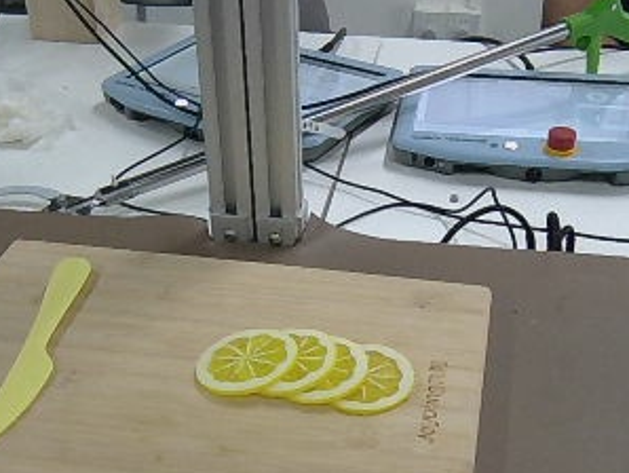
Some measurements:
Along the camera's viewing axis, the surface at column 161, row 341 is 59.0 centimetres out.
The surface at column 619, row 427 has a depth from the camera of 54.0 centimetres.
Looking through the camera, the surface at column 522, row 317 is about 63.2 centimetres away.
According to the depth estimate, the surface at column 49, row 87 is 122.4 centimetres from the camera.
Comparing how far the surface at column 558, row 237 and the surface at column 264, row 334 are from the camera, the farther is the surface at column 558, row 237.
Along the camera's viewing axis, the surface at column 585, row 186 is 99.2 centimetres out.
